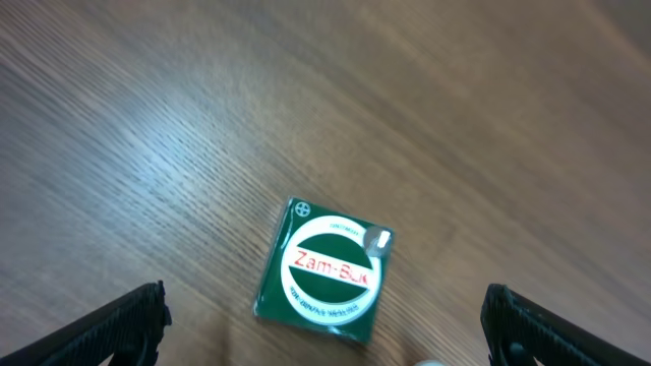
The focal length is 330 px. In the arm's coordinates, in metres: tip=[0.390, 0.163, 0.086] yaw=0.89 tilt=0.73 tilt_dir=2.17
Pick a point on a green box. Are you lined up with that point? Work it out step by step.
Green box: pixel (331, 249)
Where the gripper would land, going straight down: (287, 284)
Offset right in the picture ≈ 0.022 m
Offset up in the picture ≈ 0.018 m
Picture right, in the arm's axes = (cos(yaw), sin(yaw)) = (cos(0.89), sin(0.89)) = (0.629, 0.777)
Picture up, in the arm's axes = (-sin(yaw), cos(yaw)) = (-0.777, 0.629)
Move = offset right * picture right + offset up * picture up = 0.022 * (0.629, 0.777) + 0.018 * (-0.777, 0.629) = (0.000, 0.028) m
Goal = tip + move = (0.390, 0.163) + (0.000, 0.028) = (0.390, 0.191) m
Length of the move = sqrt(0.000^2 + 0.028^2) = 0.028 m
Lined up (within 0.02 m)? 0.028 >= 0.02, so no
